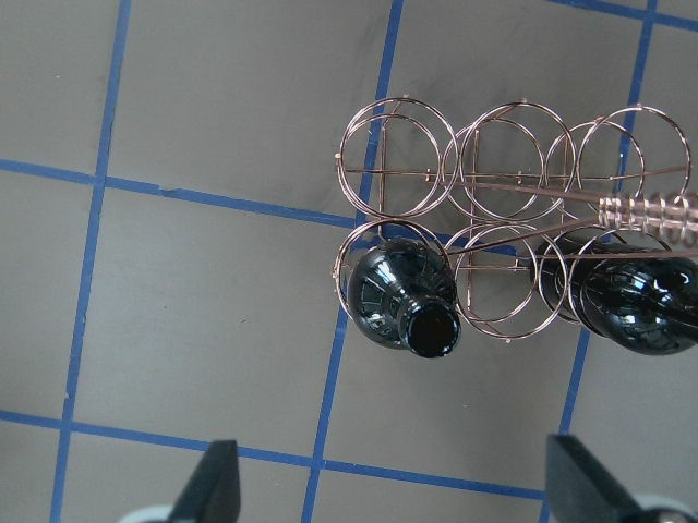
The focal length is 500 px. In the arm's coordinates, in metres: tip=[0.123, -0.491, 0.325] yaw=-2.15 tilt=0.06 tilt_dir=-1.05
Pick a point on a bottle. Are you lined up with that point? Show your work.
Bottle: at (390, 288)
Spot straight below the gripper: (355, 310)
Offset right in the image ≈ 0.016 m
Offset up in the image ≈ 0.036 m
Image right, in the arm's axes = (cos(yaw), sin(yaw)) = (cos(-2.15), sin(-2.15)) = (-0.547, -0.837)
Image up, in the arm's axes = (-sin(yaw), cos(yaw)) = (0.837, -0.547)
Move = offset right * image right + offset up * image up = 0.016 * (-0.547, -0.837) + 0.036 * (0.837, -0.547) = (0.021, -0.033) m
Goal = tip + move = (0.123, -0.491) + (0.021, -0.033) = (0.144, -0.524) m
Length of the move = sqrt(0.021^2 + (-0.033)^2) = 0.039 m
Lined up (within 0.02 m)? 0.039 >= 0.02, so no
